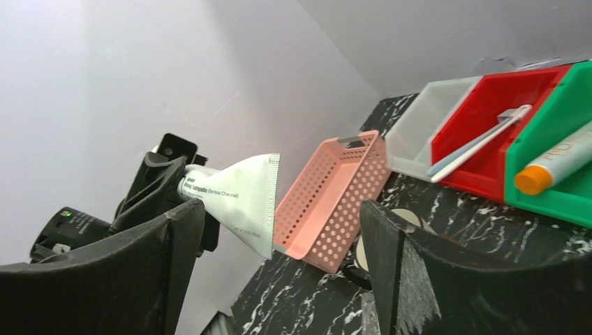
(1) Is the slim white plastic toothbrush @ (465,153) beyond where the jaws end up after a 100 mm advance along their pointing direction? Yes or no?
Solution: yes
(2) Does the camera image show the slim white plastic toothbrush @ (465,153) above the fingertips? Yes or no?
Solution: yes
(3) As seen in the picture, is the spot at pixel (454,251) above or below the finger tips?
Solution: below
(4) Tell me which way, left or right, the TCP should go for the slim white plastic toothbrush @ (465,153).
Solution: right
